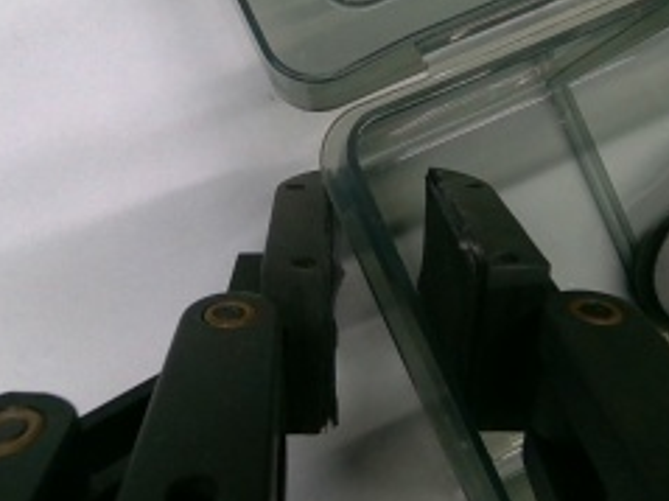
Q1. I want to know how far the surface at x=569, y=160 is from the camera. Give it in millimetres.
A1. About 113 millimetres from the camera.

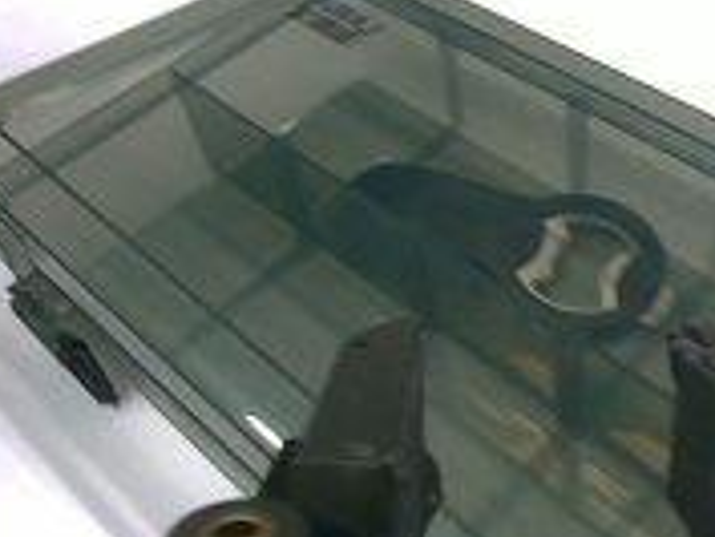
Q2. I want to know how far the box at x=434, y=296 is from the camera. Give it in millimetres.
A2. About 231 millimetres from the camera.

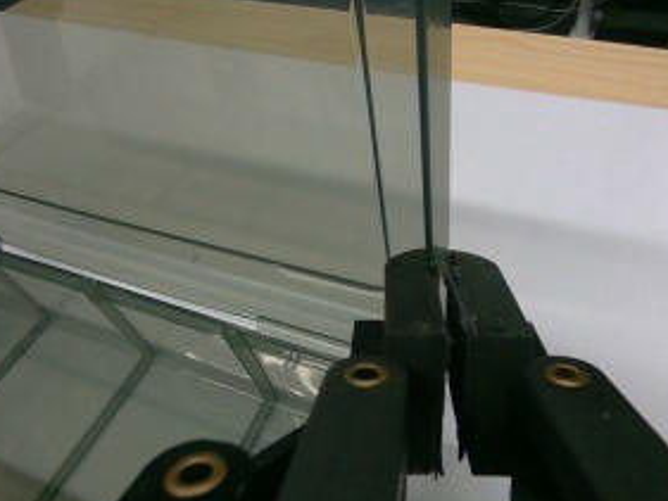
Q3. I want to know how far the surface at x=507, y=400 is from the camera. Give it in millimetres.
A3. About 74 millimetres from the camera.

